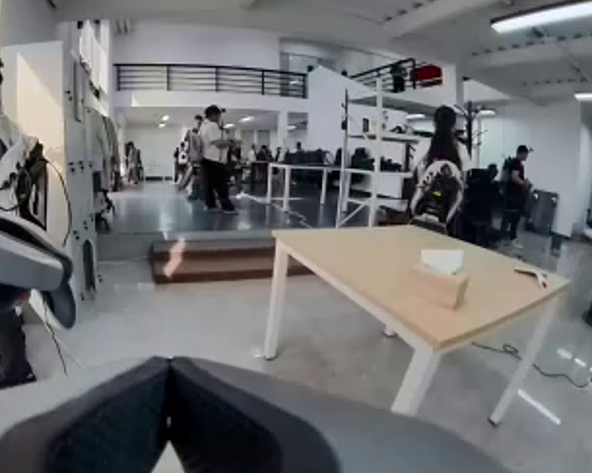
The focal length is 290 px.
* **the point at (266, 334) depth (feet):** 5
* **camera proximity the point at (427, 247) vs the point at (210, 301):** point at (427, 247)
* **camera-to-point at (28, 94) distance (feet):** 3
* **the point at (385, 396) observed depth (feet):** 5
* **range to the point at (99, 8) (feet):** 6
* **the point at (115, 233) z distance from camera (feet):** 9
* **line length the point at (115, 233) to the point at (210, 301) (feet):** 4
* **point-to-point distance the point at (99, 8)–the point at (28, 94) (feet):** 5
